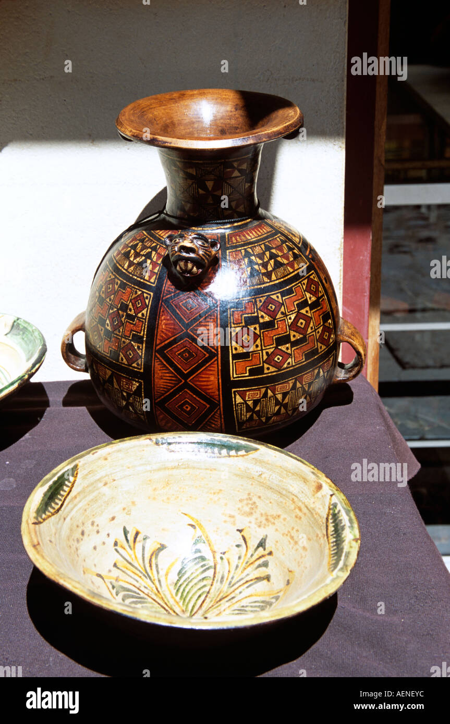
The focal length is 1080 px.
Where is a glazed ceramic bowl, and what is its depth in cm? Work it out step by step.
Location: (193, 531)
Edge pixels: (24, 519), (358, 542)
Apparent size = √((358 − 24)² + (542 − 519)²) = 335 px
Physical size ≈ 31.1 cm
Distance = focal length × physical size ÷ apparent size = 1080 × 31.1 ÷ 335 = 100.3 cm
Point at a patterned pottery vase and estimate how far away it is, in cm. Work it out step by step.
Location: (212, 283)
Edge pixels: (206, 92), (215, 431)
Apparent size = √((215 − 206)² + (431 − 92)²) = 339 px
Physical size ≈ 34.4 cm
Distance = focal length × physical size ÷ apparent size = 1080 × 34.4 ÷ 339 = 109.6 cm
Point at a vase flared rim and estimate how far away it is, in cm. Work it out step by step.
Location: (208, 119)
Edge pixels: (116, 122), (301, 116)
Apparent size = √((301 − 116)² + (122 − 116)²) = 185 px
Physical size ≈ 19.8 cm
Distance = focal length × physical size ÷ apparent size = 1080 × 19.8 ÷ 185 = 115.6 cm
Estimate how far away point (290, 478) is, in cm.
100.5
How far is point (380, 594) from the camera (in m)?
0.982
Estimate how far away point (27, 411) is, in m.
1.275
